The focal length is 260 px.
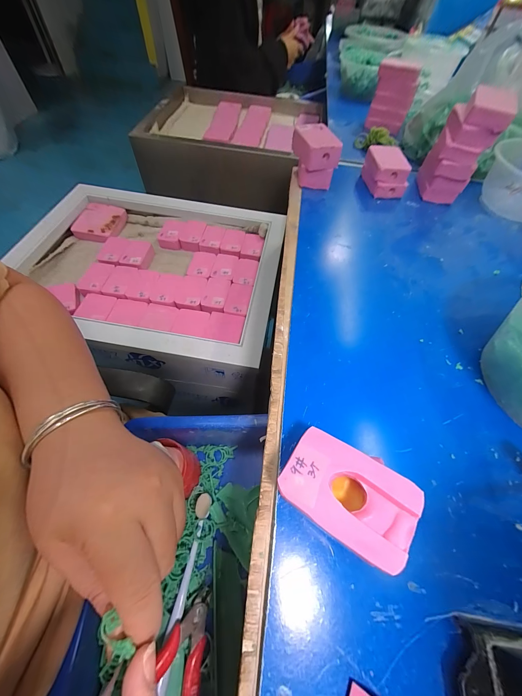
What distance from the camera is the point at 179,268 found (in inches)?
21.60

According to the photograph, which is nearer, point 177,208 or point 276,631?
point 276,631

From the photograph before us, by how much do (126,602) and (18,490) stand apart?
0.105 metres

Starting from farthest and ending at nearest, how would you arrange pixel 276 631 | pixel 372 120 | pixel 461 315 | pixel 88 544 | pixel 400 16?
1. pixel 400 16
2. pixel 372 120
3. pixel 461 315
4. pixel 276 631
5. pixel 88 544

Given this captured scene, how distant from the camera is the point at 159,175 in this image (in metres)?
0.713

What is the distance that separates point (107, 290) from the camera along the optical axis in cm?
47.6

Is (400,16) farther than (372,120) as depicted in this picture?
Yes

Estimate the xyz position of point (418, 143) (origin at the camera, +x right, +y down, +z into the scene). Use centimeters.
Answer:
(26.5, -34.5, 43.4)

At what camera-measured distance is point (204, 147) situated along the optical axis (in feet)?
2.093

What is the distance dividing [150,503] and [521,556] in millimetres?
232

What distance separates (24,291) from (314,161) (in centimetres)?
36.7

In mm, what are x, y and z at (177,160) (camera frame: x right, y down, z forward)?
(-221, -496, 681)

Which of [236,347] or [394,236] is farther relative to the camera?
[236,347]

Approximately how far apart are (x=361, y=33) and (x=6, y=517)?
1.202 metres

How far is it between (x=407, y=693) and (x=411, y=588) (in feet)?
0.139

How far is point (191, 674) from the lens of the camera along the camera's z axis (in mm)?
217

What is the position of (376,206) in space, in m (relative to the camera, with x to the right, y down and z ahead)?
(0.165, -0.202, 0.368)

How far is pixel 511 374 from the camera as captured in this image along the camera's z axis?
0.197 m

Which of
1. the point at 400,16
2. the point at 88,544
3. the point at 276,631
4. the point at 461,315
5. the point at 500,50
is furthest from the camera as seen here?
the point at 400,16

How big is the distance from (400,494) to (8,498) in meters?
0.227

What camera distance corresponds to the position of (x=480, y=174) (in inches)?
15.71

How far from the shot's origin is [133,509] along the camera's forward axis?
0.424ft

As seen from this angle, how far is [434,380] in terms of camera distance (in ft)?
0.743
